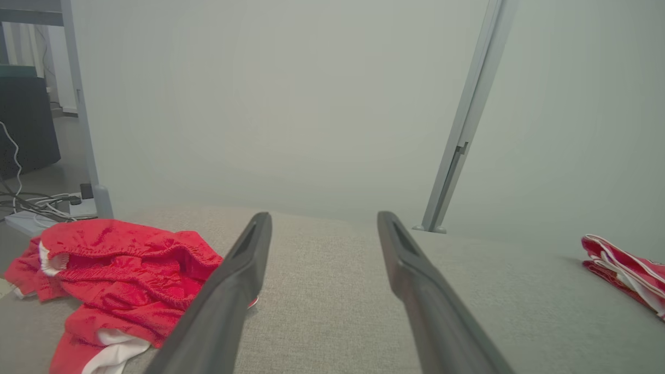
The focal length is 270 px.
How far does the camera sit from the spot at (x=400, y=284)?
Answer: roughly 8.1 cm
What's farther from the viewpoint: the spot at (x=537, y=142) or the spot at (x=269, y=356)?
Answer: the spot at (x=537, y=142)
What distance is the spot at (x=572, y=92) from the camera at?
Answer: roughly 68.5 cm
How far is the spot at (x=358, y=207) from where the picture was taken?
Answer: roughly 80.9 cm
farther from camera: the spot at (x=266, y=57) or the spot at (x=618, y=174)?
Answer: the spot at (x=618, y=174)
how far the spot at (x=618, y=174) from the spot at (x=266, y=57)
Answer: roughly 102.9 cm
